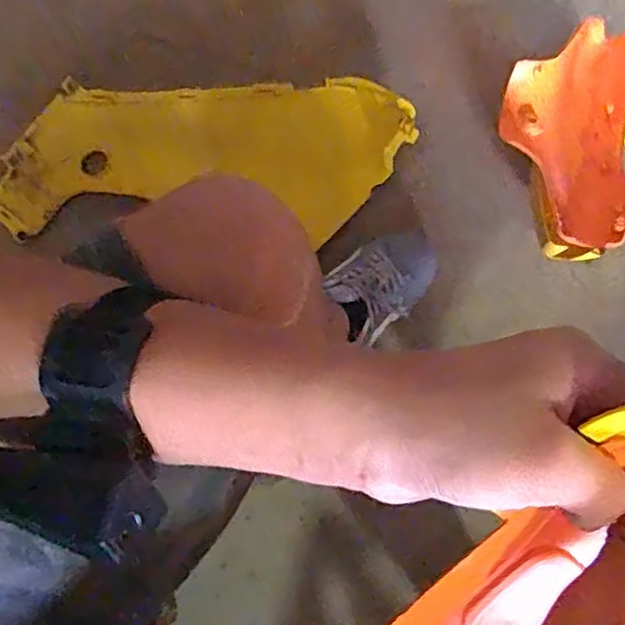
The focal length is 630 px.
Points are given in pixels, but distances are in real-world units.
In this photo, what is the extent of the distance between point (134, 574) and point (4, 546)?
0.083m

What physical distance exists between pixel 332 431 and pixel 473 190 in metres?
0.711

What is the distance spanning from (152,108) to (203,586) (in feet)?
2.155

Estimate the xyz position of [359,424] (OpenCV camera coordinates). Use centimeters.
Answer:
(1.7, 3.9, 21.9)

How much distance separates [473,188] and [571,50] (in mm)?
208

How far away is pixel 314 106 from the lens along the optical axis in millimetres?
917

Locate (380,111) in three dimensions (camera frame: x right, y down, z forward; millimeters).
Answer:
(96, -273, 869)

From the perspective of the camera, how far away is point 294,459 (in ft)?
0.797

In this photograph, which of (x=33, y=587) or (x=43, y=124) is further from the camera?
(x=43, y=124)

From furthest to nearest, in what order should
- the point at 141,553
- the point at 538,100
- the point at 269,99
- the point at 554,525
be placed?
the point at 269,99 → the point at 538,100 → the point at 141,553 → the point at 554,525

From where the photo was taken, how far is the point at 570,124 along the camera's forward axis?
785mm

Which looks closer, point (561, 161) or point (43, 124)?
point (561, 161)

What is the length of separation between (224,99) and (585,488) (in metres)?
0.853

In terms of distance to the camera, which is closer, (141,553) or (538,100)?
(141,553)

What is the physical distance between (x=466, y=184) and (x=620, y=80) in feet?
0.753

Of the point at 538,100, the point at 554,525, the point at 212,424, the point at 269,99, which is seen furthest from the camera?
the point at 269,99

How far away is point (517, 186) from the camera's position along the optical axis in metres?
0.841

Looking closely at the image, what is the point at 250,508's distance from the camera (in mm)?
803

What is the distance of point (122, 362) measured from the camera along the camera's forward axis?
249 mm

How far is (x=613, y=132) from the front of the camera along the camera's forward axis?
766mm

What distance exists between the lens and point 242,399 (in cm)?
23.6

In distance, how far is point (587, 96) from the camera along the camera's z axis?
77.1 centimetres

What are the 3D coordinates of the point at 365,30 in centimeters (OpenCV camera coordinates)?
(8.5, -43.3, 98.3)
